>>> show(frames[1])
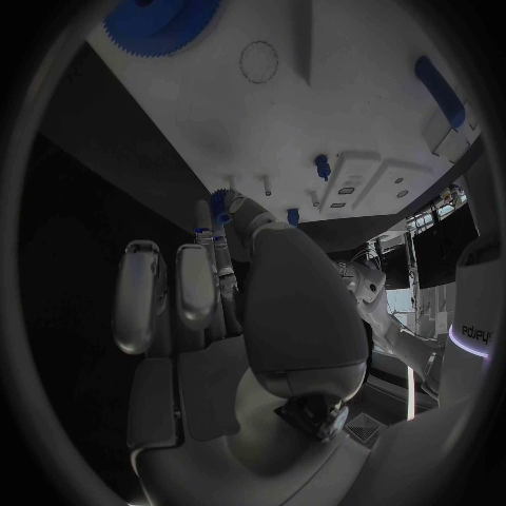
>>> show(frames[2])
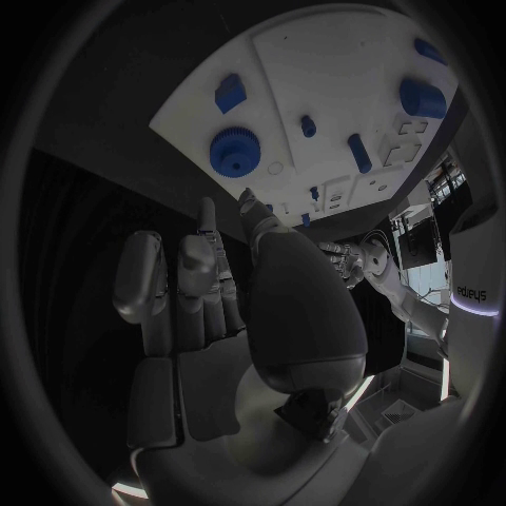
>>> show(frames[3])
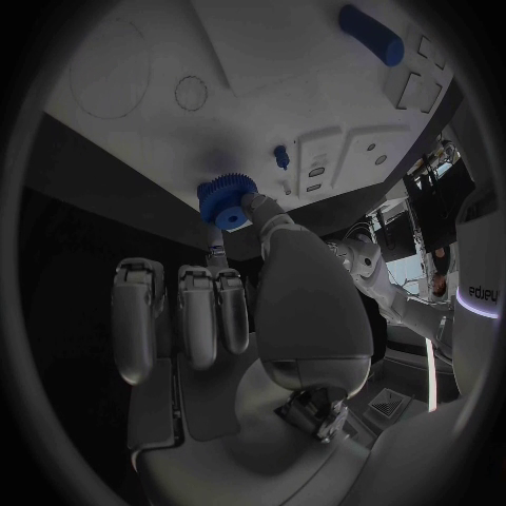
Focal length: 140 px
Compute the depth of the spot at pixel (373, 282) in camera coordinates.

30.1 cm

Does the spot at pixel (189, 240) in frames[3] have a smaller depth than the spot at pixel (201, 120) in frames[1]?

nope

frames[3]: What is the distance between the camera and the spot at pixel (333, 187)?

21.7 cm

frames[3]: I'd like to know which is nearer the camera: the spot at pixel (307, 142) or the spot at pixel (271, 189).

the spot at pixel (307, 142)

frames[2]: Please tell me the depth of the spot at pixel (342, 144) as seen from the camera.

13.3 cm

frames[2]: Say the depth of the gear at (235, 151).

13.5 cm

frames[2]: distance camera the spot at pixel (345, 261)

35.0 cm

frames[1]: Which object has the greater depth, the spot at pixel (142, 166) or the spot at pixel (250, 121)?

the spot at pixel (142, 166)

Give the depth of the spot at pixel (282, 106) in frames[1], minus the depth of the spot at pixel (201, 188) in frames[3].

-8.0 cm

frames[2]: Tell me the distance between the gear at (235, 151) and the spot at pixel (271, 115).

4.8 cm

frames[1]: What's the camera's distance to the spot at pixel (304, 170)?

14.6 cm

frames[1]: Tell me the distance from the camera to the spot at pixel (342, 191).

16.5 cm

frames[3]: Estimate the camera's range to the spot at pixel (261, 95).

8.1 cm

